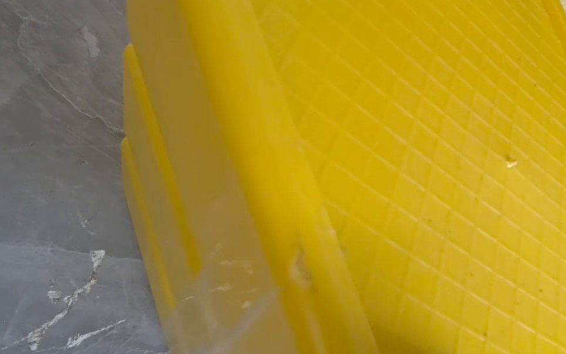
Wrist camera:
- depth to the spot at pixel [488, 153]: 12.9 centimeters
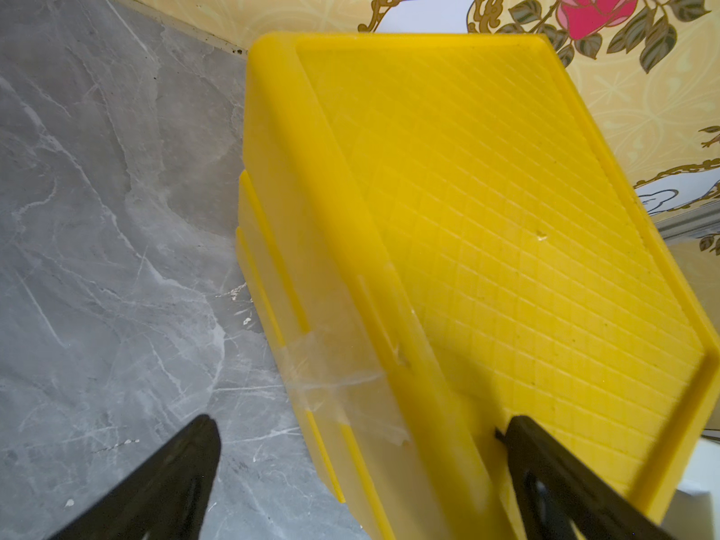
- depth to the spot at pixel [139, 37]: 31.5 centimeters
